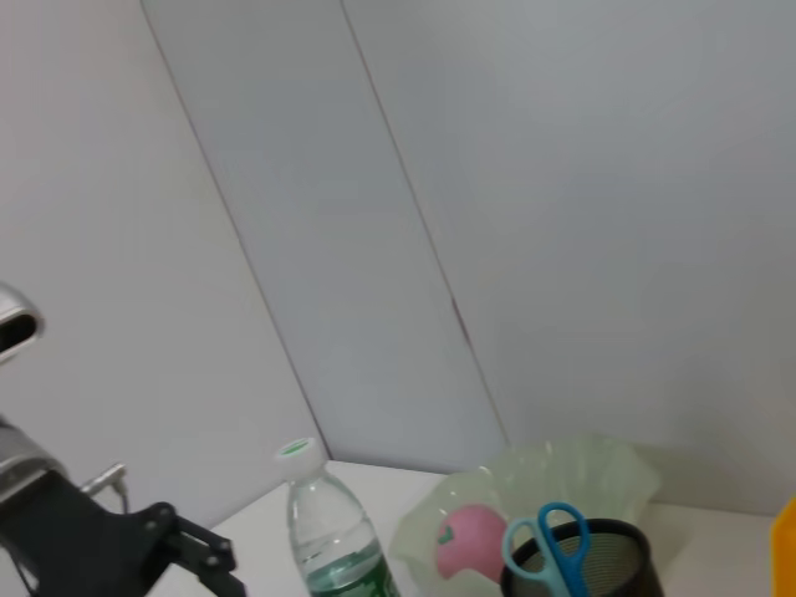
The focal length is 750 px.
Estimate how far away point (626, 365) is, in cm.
60.4
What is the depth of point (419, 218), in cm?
72.4
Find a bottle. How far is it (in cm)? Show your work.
Location: (331, 537)
Edges: (290, 540), (365, 511)
Span in the image = sqrt((365 - 290)^2 + (540 - 511)^2) = 80 px
Real span: about 5.6 cm
Depth = focal length * real span / span in the image = 750 * 5.6 / 80 = 52.5 cm
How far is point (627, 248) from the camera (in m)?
0.559
